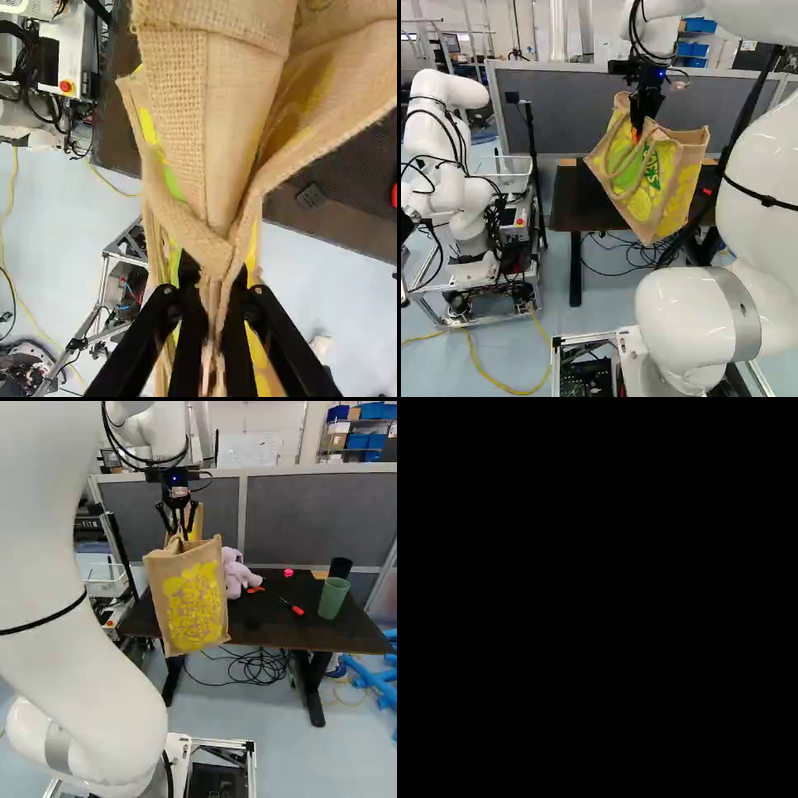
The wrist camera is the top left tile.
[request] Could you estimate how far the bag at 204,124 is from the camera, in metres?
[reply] approximately 0.081 m
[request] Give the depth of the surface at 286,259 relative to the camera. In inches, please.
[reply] approximately 49.3 in
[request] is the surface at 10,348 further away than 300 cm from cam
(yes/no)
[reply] no
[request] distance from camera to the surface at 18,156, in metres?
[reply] approximately 1.221 m
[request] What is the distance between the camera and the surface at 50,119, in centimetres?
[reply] approximately 67.1 cm
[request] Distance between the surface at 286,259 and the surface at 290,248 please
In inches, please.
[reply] approximately 3.2 in
